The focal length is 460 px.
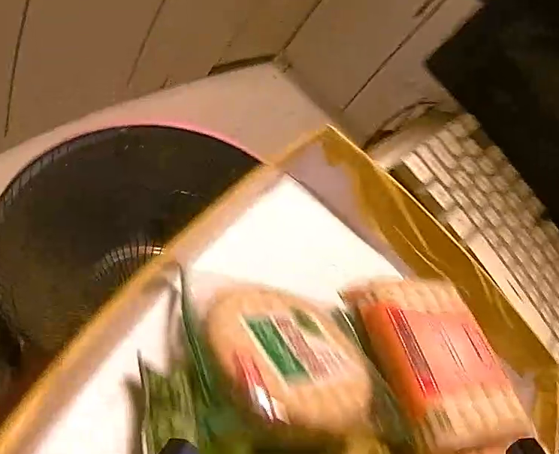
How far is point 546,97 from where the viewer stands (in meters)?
0.31

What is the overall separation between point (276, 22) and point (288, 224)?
4.374 ft

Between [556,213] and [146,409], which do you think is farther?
[556,213]

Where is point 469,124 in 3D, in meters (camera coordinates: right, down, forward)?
(0.153, -0.091, 0.357)

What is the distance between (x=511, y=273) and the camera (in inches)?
11.91

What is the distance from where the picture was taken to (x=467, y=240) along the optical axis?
296 millimetres

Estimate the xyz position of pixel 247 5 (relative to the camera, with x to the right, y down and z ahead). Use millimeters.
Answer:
(-109, -637, 1215)

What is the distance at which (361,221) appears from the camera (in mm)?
268

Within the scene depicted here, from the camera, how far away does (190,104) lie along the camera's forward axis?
1347 mm

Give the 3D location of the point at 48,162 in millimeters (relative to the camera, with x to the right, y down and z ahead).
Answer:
(-234, -75, 426)

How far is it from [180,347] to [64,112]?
102.9cm

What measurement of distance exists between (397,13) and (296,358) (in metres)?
1.45

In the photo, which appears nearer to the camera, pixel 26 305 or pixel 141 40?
pixel 26 305

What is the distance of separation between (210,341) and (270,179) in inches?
4.21

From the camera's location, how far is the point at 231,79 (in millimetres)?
1508

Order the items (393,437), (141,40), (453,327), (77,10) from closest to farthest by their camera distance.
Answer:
1. (393,437)
2. (453,327)
3. (77,10)
4. (141,40)

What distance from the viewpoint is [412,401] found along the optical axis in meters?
0.17

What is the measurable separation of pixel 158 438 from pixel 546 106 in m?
0.35

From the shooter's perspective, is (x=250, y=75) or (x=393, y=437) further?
(x=250, y=75)

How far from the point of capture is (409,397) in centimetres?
17.4

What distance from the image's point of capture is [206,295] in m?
0.20

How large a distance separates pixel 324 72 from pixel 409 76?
0.31 metres

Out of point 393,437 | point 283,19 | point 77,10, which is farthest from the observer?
point 283,19
